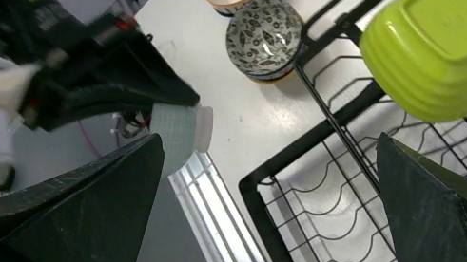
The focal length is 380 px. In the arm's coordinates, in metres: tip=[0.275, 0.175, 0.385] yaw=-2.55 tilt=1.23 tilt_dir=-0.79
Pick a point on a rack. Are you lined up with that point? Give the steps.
Rack: at (315, 207)
Spot straight below the gripper: (363, 174)
Offset right in the image ≈ -0.134 m
Offset up in the image ≈ -0.016 m
Image right, in the arm's axes = (cos(yaw), sin(yaw)) = (cos(-2.55), sin(-2.55)) = (-0.830, -0.558)
Image up, in the arm's axes = (-sin(yaw), cos(yaw)) = (0.558, -0.830)
Move = offset right × image right + offset up × image up = -0.134 × (-0.830, -0.558) + (-0.016) × (0.558, -0.830) = (0.102, 0.088) m
Goal = tip + move = (0.275, 0.175) + (0.102, 0.088) = (0.377, 0.263) m
Length of the move = √(0.102² + 0.088²) = 0.135 m
Lined up (within 0.02 m)? 0.135 ≥ 0.02, so no
